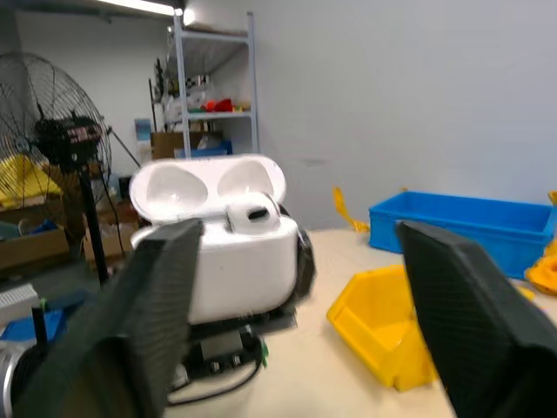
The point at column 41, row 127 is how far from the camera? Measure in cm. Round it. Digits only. 110
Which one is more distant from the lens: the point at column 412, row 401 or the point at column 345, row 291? point at column 345, row 291
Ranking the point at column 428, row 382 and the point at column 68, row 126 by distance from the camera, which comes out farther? point at column 68, row 126
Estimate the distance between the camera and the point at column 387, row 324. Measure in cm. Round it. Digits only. 44
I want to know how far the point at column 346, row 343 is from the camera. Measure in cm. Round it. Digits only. 41
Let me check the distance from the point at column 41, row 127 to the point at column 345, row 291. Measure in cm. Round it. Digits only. 115
